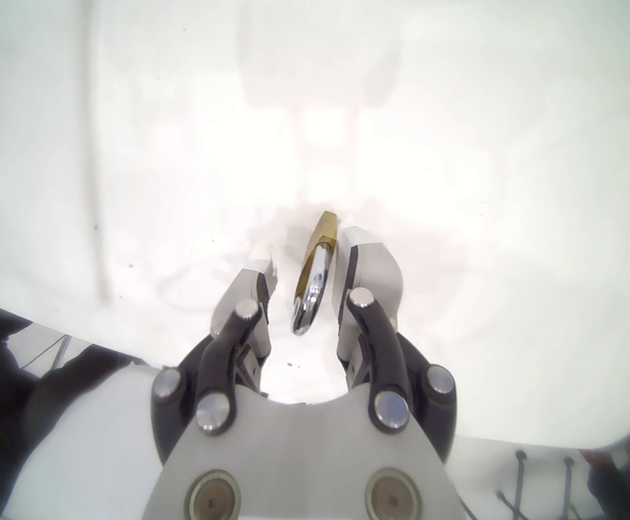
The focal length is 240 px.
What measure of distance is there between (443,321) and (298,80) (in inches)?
6.64

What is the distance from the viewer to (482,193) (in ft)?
0.391

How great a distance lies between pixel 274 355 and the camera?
0.648 ft

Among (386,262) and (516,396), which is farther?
(516,396)

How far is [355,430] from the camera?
0.055m

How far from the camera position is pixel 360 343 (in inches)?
3.03

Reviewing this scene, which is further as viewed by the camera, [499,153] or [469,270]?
[469,270]

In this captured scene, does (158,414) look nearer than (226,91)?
Yes

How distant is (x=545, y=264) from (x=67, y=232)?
31.4 cm

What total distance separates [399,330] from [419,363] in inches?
3.97

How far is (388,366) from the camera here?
0.219 ft

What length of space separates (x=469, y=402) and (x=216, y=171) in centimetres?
27.0

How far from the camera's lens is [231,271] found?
16.2cm

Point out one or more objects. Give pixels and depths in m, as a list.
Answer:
- chrome shackle (310, 295): 0.090 m
- brass padlock (323, 232): 0.112 m

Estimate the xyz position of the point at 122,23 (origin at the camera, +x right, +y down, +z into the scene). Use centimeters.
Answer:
(-8.9, -10.7, 10.0)

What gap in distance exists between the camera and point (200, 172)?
132 mm

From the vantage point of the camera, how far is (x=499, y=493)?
1.711 m

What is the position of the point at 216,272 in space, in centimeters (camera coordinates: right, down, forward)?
(-6.5, 1.5, 16.4)
